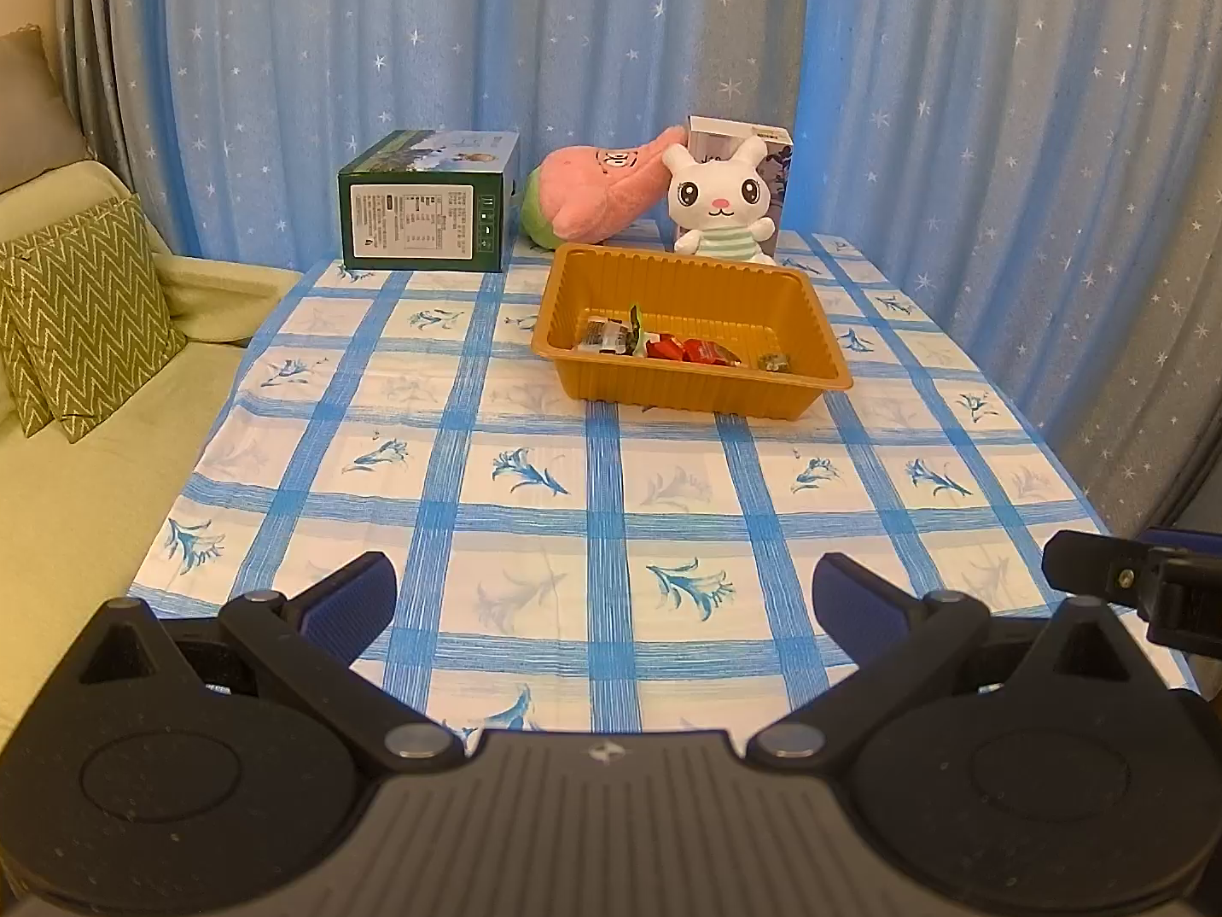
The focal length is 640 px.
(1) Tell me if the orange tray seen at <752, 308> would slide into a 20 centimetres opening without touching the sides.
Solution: no
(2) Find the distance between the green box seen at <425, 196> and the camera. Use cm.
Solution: 71.7 centimetres
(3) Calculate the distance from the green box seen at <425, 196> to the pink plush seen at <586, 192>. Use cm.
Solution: 20.6 centimetres
